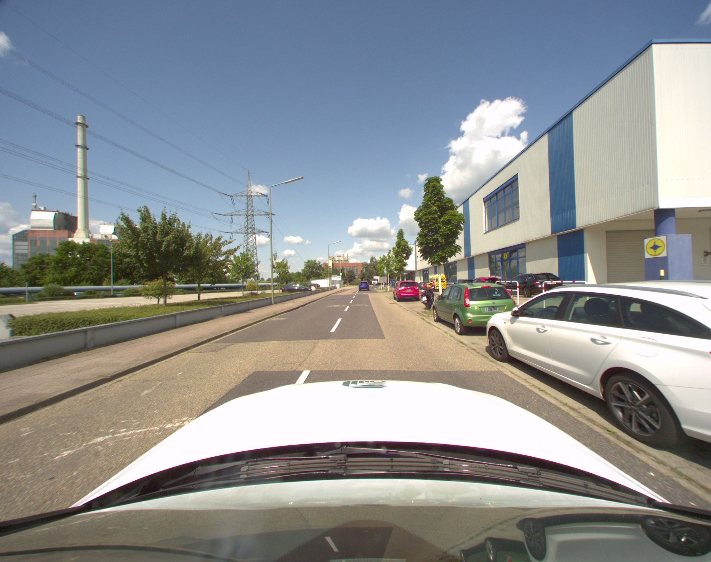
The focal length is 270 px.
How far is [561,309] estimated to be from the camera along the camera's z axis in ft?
12.3

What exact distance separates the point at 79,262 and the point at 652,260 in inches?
4146

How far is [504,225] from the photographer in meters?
22.2

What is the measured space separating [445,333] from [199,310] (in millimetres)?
9499

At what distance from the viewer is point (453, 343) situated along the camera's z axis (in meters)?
6.82

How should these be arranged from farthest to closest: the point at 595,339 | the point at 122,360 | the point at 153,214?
1. the point at 153,214
2. the point at 122,360
3. the point at 595,339

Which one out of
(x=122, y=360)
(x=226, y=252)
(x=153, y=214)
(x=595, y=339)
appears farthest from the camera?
(x=226, y=252)

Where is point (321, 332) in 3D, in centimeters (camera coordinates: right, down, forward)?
(-122, 165, 838)

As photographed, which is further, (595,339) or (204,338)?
(204,338)

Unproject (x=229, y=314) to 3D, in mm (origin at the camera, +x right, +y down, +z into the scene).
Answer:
(-6482, 1726, 13189)

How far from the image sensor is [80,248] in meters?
74.2

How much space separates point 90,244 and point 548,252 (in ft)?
348

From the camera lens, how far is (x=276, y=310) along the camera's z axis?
625 inches

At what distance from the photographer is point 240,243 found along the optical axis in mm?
16824

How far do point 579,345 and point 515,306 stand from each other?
1421 millimetres

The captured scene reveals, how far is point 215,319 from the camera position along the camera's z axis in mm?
11663

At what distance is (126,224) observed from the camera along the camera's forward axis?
9905 mm

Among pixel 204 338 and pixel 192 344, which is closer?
pixel 192 344

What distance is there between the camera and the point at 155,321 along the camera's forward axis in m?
8.53

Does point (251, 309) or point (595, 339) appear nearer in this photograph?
point (595, 339)

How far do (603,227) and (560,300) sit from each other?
49.3 feet

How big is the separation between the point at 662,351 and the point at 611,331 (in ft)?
1.57

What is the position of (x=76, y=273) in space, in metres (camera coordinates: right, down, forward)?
(-74.84, -1.49, 70.07)
